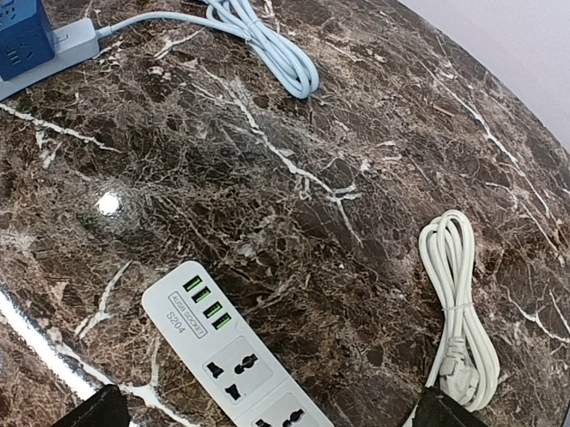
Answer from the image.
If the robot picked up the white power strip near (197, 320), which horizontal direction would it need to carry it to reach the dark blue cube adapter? left
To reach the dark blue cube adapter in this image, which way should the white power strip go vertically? up
